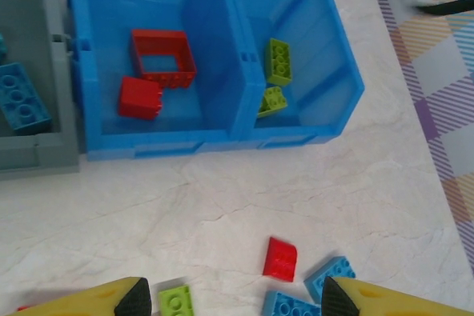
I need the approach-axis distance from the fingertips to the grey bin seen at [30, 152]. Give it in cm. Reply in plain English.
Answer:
Estimated 16.6cm.
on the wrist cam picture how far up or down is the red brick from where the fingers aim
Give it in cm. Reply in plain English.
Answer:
Estimate: 0.2cm up.
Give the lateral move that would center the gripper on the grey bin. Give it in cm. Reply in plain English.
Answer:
Probably 16.4cm to the left.
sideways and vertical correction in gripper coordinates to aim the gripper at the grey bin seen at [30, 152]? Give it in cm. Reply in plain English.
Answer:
It's 16.4cm to the left and 2.1cm down.
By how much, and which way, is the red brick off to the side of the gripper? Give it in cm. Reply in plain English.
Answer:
Estimate: 9.9cm to the left.
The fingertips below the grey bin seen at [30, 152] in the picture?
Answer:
Yes.
